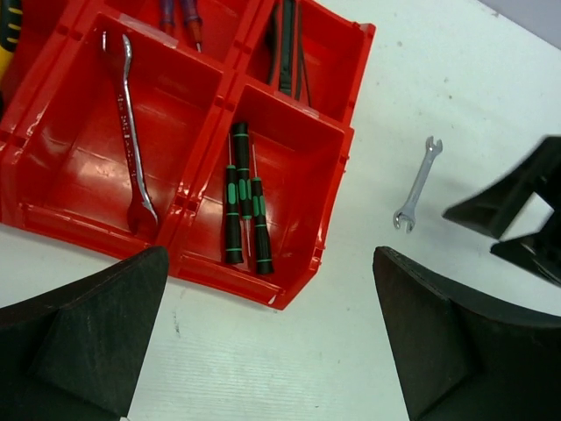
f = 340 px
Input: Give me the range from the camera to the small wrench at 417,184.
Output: around 443 millimetres
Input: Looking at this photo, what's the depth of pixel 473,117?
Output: around 508 millimetres
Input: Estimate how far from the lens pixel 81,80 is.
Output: around 267 millimetres
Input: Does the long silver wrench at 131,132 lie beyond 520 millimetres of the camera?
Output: no
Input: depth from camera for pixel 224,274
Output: around 297 millimetres
